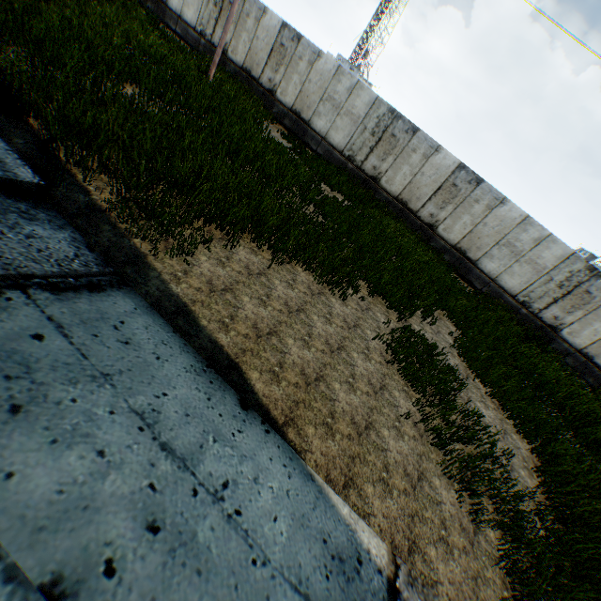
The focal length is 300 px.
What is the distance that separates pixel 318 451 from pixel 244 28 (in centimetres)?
2013

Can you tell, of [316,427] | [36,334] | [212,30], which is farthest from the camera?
[212,30]

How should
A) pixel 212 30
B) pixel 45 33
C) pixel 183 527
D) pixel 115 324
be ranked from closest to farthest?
pixel 183 527 < pixel 115 324 < pixel 45 33 < pixel 212 30

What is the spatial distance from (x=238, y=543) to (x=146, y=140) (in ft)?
22.0

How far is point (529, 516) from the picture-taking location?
484 cm

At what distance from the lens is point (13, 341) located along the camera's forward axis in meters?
2.30

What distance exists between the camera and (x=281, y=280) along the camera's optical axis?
586 centimetres

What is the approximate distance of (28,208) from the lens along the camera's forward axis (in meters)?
3.65

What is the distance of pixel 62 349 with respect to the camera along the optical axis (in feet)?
8.27

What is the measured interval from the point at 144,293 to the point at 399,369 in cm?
466

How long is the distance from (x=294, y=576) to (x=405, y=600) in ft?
4.64

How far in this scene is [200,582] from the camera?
6.32 feet

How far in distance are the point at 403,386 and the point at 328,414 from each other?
2162 millimetres

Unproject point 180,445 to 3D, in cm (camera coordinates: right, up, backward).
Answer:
(-103, -124, -258)

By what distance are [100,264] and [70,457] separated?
2521 mm

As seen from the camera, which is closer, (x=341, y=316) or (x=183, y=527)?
(x=183, y=527)

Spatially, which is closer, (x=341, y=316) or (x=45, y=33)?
(x=341, y=316)

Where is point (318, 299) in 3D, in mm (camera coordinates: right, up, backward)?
(375, 29, -6156)

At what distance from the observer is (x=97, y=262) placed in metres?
3.73

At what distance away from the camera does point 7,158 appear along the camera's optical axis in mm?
3838

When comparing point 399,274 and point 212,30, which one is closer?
point 399,274

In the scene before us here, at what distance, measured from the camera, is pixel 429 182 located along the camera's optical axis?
14.2m

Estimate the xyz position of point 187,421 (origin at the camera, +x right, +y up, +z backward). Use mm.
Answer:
(-1061, -1131, -2816)
